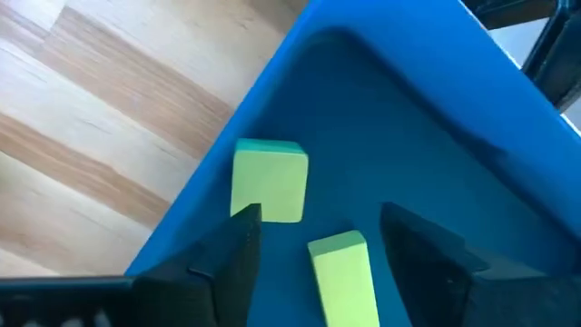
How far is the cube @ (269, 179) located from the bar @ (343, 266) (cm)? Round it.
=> It's about 7 cm.
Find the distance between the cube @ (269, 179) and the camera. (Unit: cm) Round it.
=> It's roughly 12 cm from the lens.
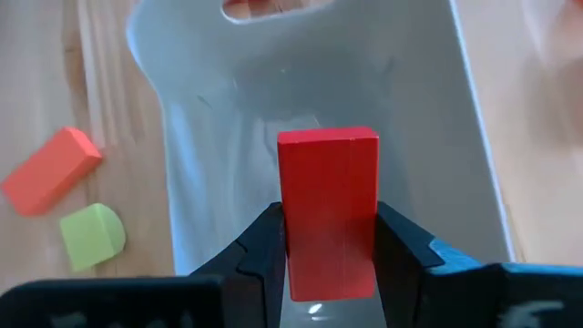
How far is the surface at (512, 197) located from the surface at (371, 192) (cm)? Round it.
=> It's about 14 cm.
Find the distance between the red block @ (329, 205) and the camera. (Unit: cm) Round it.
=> It's roughly 9 cm from the lens.
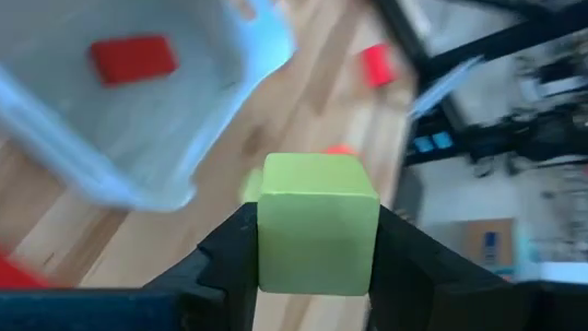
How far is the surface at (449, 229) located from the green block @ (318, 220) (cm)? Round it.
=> It's about 305 cm.
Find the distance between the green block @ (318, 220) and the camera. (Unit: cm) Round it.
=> It's roughly 9 cm from the lens.
